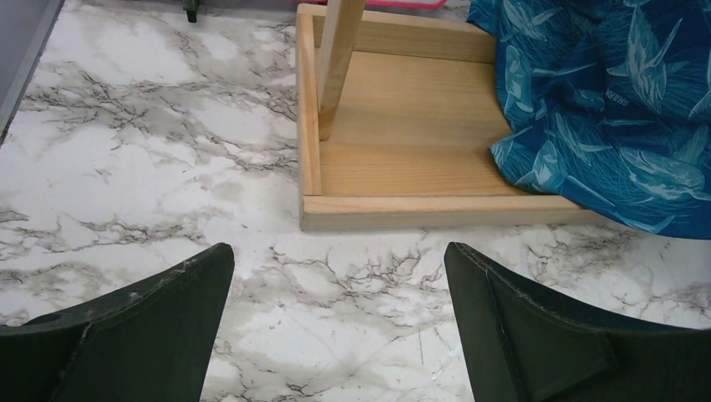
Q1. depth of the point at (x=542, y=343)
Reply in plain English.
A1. It's roughly 0.075 metres from the lens.

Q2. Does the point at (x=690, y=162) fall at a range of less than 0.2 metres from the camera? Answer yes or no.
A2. No.

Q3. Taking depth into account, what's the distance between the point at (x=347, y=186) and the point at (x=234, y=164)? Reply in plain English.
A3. About 0.115 metres apart.

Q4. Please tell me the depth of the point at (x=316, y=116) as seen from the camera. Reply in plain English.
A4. About 0.336 metres.

